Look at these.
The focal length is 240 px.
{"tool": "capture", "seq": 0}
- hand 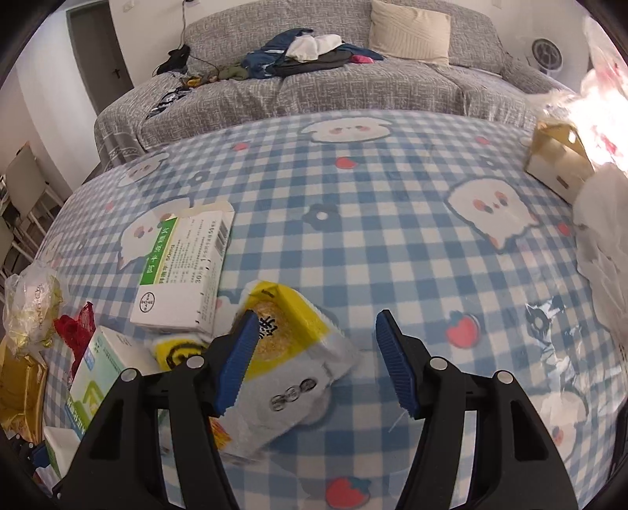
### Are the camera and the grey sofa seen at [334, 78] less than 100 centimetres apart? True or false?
True

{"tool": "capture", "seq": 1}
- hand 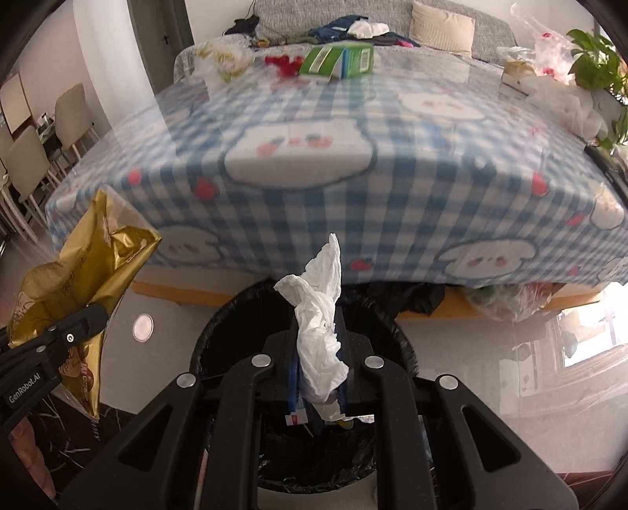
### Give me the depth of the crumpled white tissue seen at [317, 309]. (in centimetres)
10

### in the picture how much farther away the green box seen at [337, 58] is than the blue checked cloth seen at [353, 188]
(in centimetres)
5

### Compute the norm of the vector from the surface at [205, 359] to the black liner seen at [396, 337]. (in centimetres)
25

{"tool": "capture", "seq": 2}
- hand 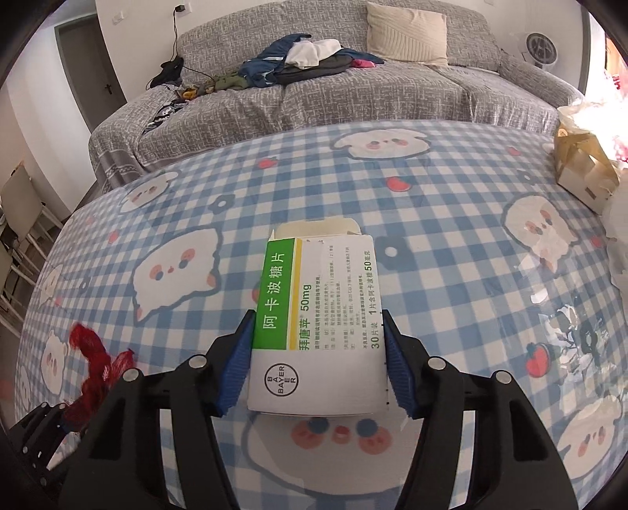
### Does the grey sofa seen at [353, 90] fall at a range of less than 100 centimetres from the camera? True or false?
True

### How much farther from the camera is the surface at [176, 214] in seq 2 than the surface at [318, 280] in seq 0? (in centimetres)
7

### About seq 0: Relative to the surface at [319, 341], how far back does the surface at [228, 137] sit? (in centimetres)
18

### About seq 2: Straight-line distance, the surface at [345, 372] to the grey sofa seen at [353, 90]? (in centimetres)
80

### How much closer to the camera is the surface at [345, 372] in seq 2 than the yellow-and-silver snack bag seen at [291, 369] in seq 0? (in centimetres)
2

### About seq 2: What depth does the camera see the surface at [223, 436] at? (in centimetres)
10

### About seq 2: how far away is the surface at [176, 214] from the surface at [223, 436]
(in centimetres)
22

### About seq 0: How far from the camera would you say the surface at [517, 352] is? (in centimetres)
11

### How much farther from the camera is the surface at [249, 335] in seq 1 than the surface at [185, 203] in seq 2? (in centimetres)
11

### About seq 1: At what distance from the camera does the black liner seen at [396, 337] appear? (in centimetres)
26

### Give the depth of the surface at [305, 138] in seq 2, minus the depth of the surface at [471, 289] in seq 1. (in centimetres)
-8

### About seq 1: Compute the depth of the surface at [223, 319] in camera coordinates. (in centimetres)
30

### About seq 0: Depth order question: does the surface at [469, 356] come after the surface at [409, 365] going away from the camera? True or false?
True

